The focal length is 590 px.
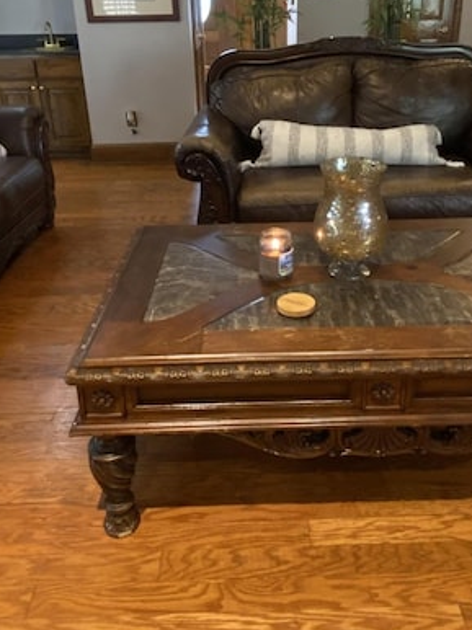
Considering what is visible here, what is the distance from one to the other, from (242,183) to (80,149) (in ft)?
7.81

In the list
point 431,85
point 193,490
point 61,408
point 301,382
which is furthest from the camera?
point 431,85

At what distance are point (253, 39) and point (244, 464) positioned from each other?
3741 mm

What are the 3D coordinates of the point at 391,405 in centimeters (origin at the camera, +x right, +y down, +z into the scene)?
(35, 19, 135)

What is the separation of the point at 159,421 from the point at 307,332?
0.38 metres

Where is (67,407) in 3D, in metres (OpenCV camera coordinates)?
(-0.53, 0.27, 1.96)

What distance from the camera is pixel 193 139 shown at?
2305 millimetres

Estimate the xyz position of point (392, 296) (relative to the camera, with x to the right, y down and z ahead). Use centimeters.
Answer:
(40, -6, 147)

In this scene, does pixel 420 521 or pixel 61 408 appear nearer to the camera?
pixel 420 521

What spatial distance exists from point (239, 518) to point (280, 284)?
59 cm

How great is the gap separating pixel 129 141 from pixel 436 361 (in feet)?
11.5

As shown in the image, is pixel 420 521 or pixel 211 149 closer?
pixel 420 521

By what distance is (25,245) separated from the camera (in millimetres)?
2993

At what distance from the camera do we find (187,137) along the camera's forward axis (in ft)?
7.61

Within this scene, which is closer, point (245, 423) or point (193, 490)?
point (245, 423)

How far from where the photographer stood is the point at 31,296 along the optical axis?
102 inches

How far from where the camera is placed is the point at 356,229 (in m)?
1.52

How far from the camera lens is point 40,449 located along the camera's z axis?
1.83m

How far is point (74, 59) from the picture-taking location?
13.4 feet

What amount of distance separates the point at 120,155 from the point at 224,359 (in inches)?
133

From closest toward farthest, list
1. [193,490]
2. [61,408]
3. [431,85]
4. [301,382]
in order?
1. [301,382]
2. [193,490]
3. [61,408]
4. [431,85]

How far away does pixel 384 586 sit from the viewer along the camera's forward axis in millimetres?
1394

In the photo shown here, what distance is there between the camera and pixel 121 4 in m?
3.79
